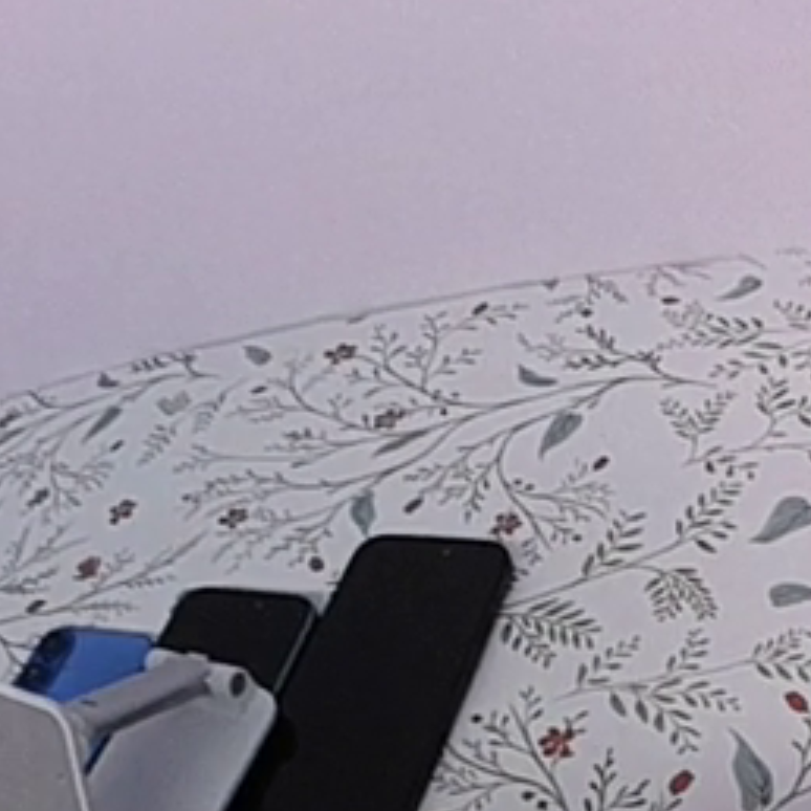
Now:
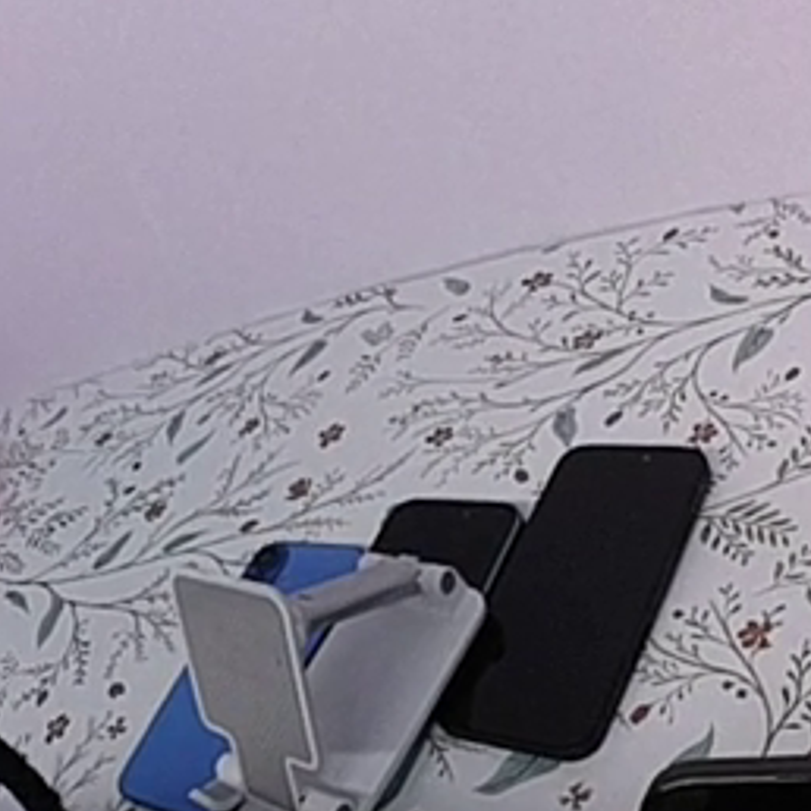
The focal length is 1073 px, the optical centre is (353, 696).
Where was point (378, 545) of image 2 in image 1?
[167, 637]
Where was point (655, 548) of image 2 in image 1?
[453, 648]
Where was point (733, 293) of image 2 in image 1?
[542, 375]
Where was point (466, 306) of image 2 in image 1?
[266, 377]
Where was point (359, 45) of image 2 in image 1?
[173, 103]
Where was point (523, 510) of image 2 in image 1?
[317, 603]
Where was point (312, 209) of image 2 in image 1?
[114, 269]
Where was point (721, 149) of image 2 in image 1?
[537, 224]
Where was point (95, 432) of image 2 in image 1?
out of view
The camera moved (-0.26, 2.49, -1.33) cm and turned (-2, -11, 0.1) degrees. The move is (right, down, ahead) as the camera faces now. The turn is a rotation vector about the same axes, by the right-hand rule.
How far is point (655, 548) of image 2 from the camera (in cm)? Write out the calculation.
In image 1: (453, 648)
Lens distortion: too large to triangulate
Estimated depth ~ 39.7 cm
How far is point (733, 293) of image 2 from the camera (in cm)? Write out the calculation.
In image 1: (542, 375)
Lens distortion: too large to triangulate
Estimated depth ~ 47.5 cm
